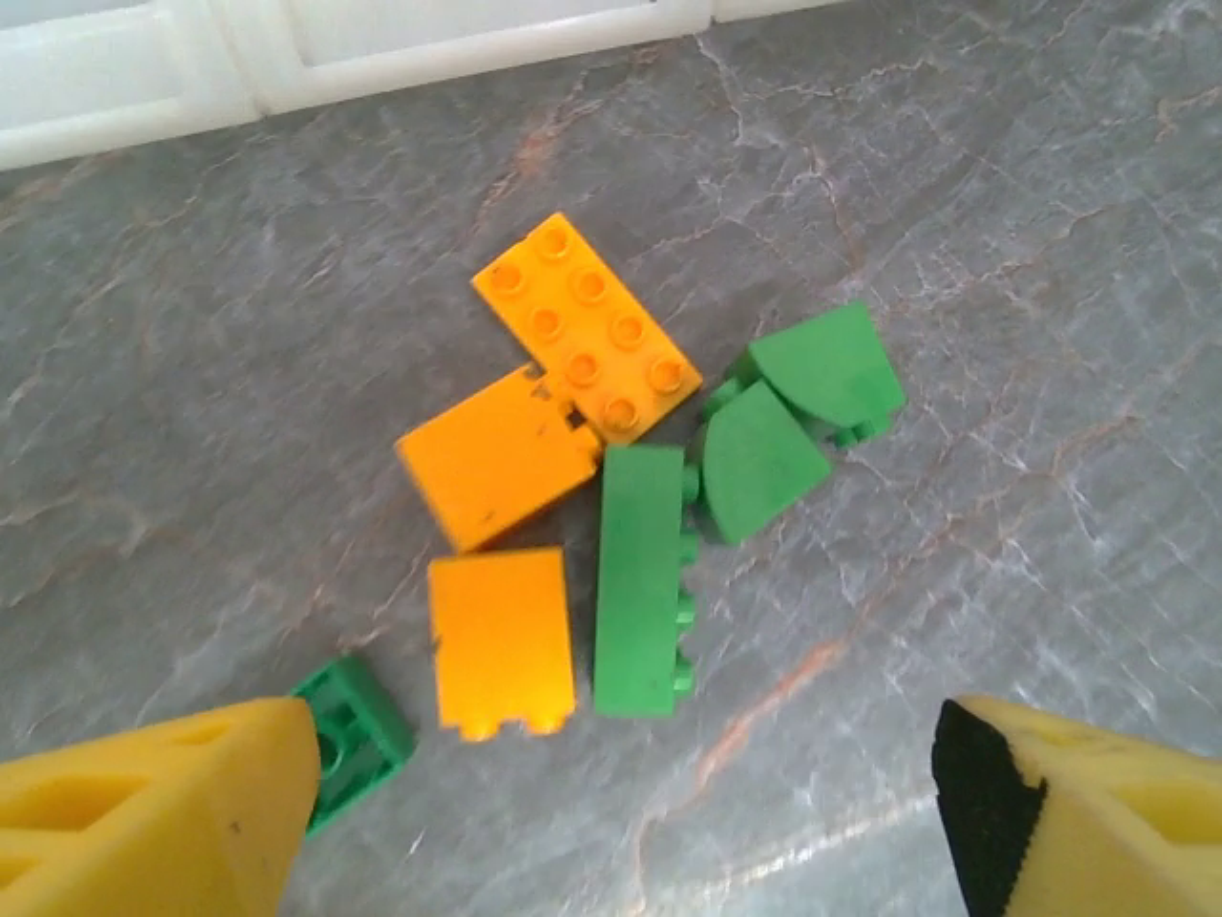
I need to know whether the orange brick at 548,287 is too wide for fingers that open to 62 mm. Is it? Reply YES or NO. -> NO
Is the gripper opening of 40 mm wide enough to fit around the small green brick at 646,545? Reply YES or NO. -> YES
For reaching the small green brick at 646,545, does the orange brick at 548,287 go up or down in the picture? -> down
